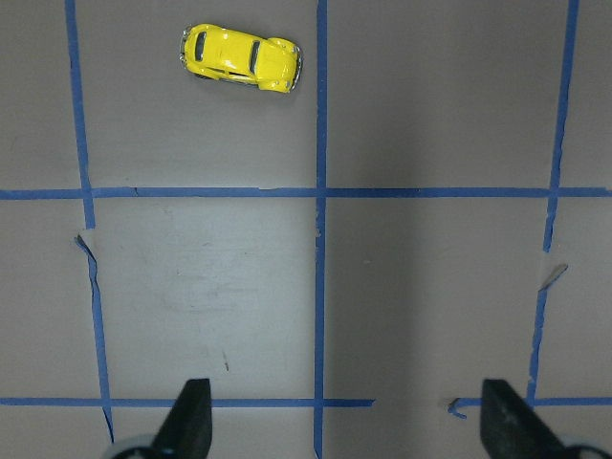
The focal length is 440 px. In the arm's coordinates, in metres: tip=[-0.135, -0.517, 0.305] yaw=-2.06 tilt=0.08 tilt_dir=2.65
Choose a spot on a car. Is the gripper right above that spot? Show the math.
Car: at (215, 53)
Spot straight below the gripper: (320, 231)
Offset right in the picture ~ -0.097 m
Offset up in the picture ~ 0.174 m
Picture right, in the arm's axes = (cos(yaw), sin(yaw)) = (cos(-2.06), sin(-2.06)) = (-0.470, -0.883)
Picture up, in the arm's axes = (-sin(yaw), cos(yaw)) = (0.883, -0.470)
Move = offset right * picture right + offset up * picture up = -0.097 * (-0.470, -0.883) + 0.174 * (0.883, -0.470) = (0.199, 0.004) m
Target = tip + move = (-0.135, -0.517) + (0.199, 0.004) = (0.064, -0.513) m
Length of the move = sqrt(0.199**2 + 0.004**2) = 0.199 m
Lined up (within 0.02 m)? 0.199 >= 0.02, so no
